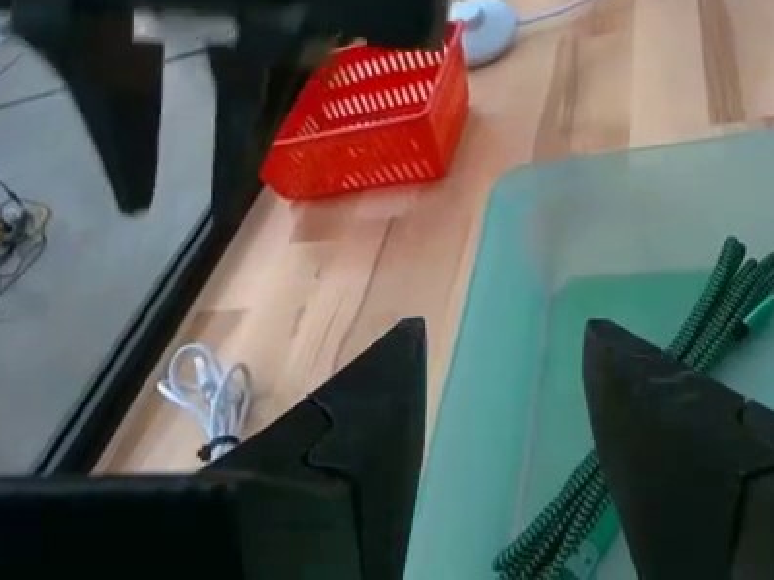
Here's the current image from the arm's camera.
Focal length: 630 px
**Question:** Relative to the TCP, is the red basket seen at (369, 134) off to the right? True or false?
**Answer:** False

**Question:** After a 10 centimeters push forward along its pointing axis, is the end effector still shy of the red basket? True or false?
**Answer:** True

